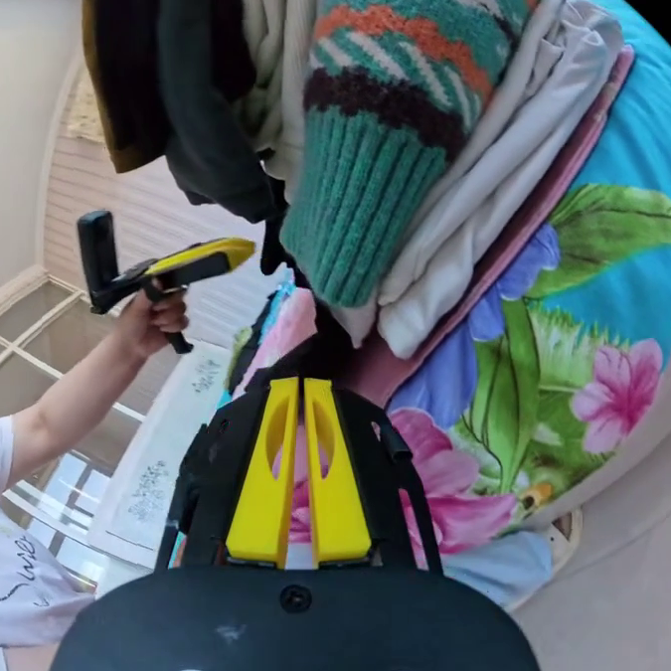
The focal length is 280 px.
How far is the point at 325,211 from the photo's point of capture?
165mm

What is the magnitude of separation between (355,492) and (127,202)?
8.241 feet

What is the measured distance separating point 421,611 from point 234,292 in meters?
2.432

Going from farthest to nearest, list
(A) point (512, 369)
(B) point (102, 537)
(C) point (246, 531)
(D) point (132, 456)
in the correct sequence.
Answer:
1. (D) point (132, 456)
2. (B) point (102, 537)
3. (A) point (512, 369)
4. (C) point (246, 531)

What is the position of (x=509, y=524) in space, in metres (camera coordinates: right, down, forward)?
(0.151, 0.146, 0.173)

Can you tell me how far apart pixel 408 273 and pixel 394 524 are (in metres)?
0.152

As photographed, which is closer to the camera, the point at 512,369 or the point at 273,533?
the point at 273,533

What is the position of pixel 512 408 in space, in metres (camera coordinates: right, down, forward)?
(0.118, 0.043, 0.161)

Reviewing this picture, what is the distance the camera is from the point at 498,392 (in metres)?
0.165

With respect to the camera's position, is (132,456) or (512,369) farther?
(132,456)

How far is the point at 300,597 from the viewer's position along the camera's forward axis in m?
0.039

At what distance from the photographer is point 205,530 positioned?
1.99 inches

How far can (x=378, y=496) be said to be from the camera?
0.066 meters

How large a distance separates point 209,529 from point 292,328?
0.705 metres

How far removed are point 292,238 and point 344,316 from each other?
73mm

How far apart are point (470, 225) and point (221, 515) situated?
7.53 inches

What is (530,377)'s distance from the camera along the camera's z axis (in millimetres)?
153

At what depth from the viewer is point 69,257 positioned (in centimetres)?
175.5

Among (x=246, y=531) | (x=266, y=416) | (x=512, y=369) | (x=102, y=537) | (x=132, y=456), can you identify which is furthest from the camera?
(x=132, y=456)

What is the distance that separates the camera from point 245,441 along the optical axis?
0.078 meters

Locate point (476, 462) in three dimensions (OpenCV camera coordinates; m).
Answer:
(0.103, 0.085, 0.172)

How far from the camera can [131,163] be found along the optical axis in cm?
19.6

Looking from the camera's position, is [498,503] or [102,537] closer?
[498,503]
